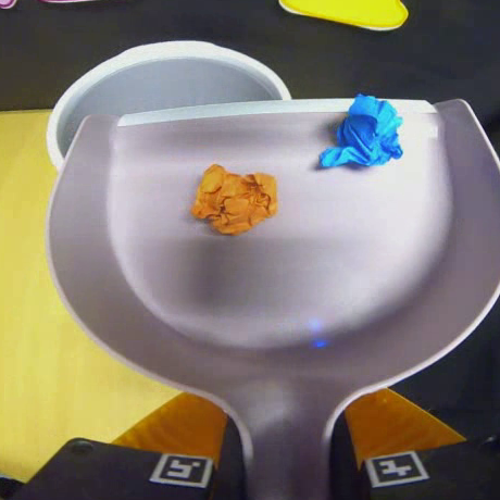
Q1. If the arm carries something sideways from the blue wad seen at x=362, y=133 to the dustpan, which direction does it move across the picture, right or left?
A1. Left.

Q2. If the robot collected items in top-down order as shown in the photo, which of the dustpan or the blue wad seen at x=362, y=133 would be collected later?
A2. The dustpan.

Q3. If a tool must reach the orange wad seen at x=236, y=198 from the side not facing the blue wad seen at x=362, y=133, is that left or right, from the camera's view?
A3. Left.

